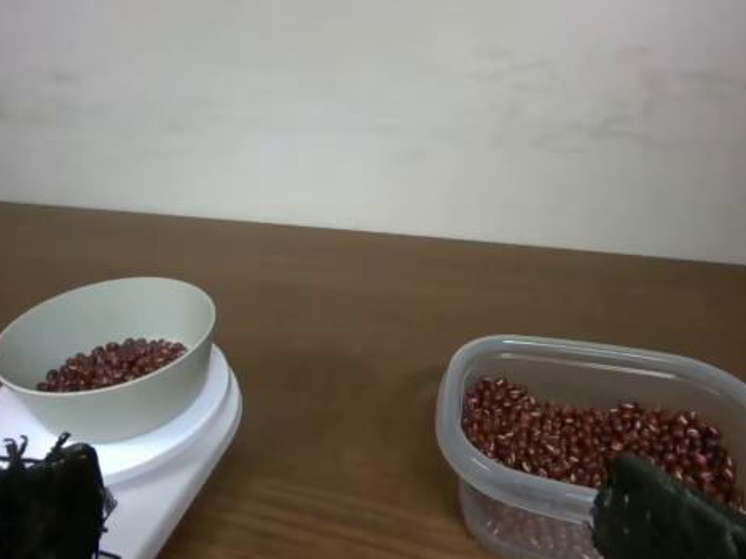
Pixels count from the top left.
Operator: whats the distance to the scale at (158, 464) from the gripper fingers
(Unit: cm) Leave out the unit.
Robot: 22.2
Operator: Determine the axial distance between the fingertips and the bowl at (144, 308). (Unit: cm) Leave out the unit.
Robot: 24.0
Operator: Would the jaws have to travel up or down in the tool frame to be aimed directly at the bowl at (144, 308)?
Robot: down
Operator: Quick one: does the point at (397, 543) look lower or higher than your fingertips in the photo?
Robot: lower
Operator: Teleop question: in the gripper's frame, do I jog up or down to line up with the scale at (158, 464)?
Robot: down
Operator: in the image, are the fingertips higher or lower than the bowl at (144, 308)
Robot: lower
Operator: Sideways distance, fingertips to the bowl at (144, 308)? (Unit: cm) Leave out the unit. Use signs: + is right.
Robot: -14.6
